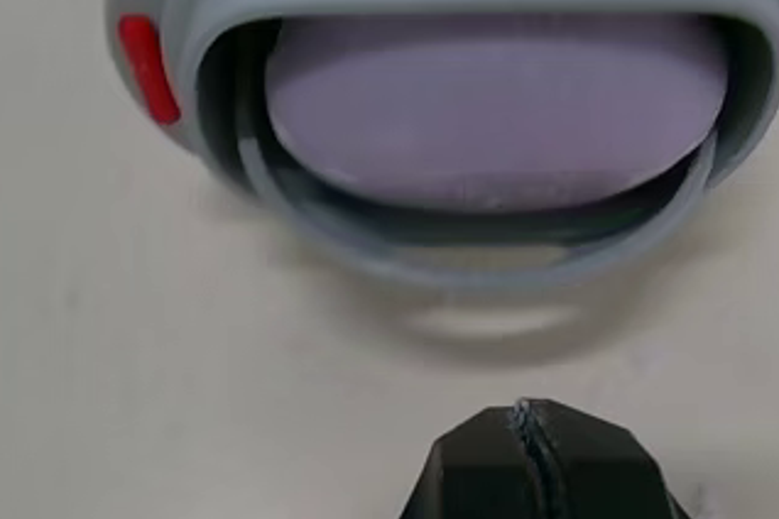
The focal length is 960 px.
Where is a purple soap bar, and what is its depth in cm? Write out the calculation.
Pixel: (496, 106)
Endpoints: (270, 113), (716, 113)
Size in the image = 716 - 270 = 446 px
Real size ~ 4.1 cm
Depth = focal length * real size / size in the image = 960 * 4.1 / 446 = 8.8 cm
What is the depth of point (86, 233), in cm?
11.7
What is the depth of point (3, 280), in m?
0.115
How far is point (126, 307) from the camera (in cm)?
11.5
